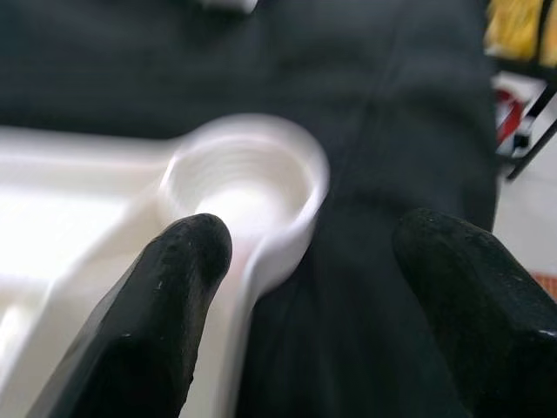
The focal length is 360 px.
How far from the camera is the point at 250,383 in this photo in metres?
0.11

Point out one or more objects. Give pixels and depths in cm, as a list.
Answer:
- open leg socket (239, 178): 15.6 cm

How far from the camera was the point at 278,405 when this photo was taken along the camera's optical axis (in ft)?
0.34

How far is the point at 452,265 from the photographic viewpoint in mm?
72

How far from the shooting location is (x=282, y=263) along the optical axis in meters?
0.12

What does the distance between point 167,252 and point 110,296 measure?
0.01 meters

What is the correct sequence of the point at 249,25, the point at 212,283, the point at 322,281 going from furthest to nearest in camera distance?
1. the point at 249,25
2. the point at 322,281
3. the point at 212,283

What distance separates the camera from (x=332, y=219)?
141mm

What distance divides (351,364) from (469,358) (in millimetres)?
49

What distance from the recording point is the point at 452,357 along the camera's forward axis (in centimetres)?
7.3

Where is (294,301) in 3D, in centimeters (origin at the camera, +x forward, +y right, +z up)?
(11.9, 0.4, -3.2)

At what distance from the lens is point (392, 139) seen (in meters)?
0.17

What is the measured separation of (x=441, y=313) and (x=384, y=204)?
0.08m

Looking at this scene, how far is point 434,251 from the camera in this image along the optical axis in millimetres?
80

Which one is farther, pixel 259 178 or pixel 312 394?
pixel 259 178

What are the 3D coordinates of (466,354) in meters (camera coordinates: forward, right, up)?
(0.068, 0.036, -0.028)

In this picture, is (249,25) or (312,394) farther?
(249,25)
